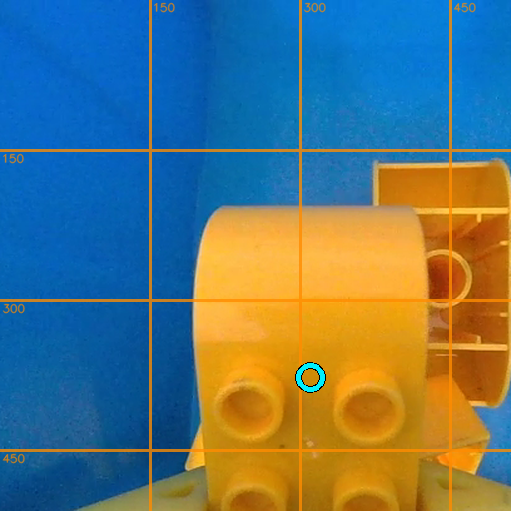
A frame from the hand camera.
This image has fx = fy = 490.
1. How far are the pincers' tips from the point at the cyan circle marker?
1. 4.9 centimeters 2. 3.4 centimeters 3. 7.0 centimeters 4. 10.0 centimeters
2
